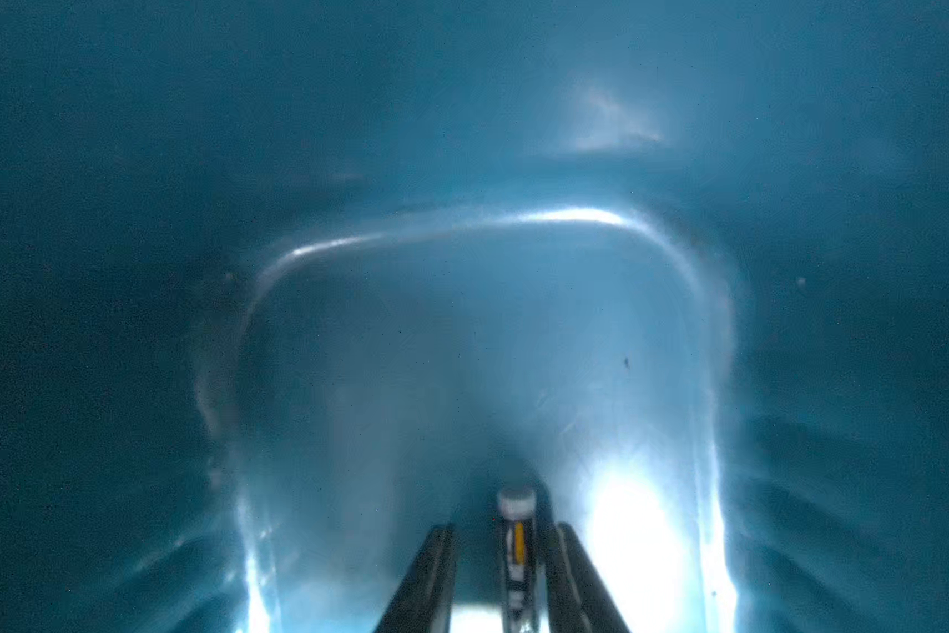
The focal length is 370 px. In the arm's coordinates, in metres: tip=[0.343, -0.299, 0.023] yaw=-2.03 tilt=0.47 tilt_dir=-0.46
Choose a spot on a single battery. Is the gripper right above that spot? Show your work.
Single battery: pixel (518, 550)
Spot straight below the gripper: (510, 541)
Gap right in the image: about 0.002 m
Gap up in the image: about -0.002 m
Image right, in the arm's axes = (cos(yaw), sin(yaw)) = (cos(-2.03), sin(-2.03)) = (-0.443, -0.896)
Image up, in the arm's axes = (-sin(yaw), cos(yaw)) = (0.896, -0.443)
Move = gap right * image right + gap up * image up = 0.002 * (-0.443, -0.896) + (-0.002) * (0.896, -0.443) = (-0.003, -0.001) m
Goal = tip + move = (0.343, -0.299) + (-0.003, -0.001) = (0.340, -0.300) m
Distance to move = sqrt((-0.003)^2 + (-0.001)^2) = 0.003 m
Lined up (within 0.02 m)? 0.003 < 0.02, so yes
